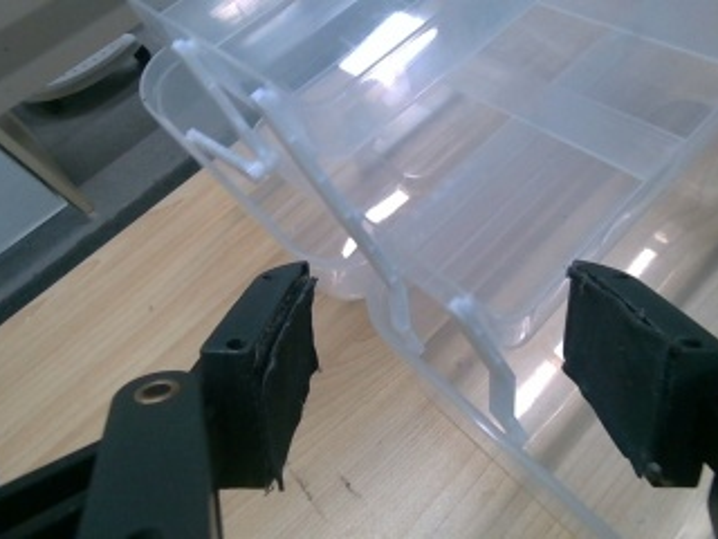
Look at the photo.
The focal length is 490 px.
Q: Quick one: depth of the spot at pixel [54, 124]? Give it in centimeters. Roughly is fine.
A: 167cm from the camera.
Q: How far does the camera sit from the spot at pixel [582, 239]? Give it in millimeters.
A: The camera is 317mm from the spot at pixel [582, 239].
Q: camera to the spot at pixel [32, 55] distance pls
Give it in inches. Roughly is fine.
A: Approximately 45in.
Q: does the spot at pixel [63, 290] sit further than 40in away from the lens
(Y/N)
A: N
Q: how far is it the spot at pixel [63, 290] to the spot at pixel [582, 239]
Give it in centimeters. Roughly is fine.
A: roughly 41cm
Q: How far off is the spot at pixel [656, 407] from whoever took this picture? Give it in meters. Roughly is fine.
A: About 0.07m.
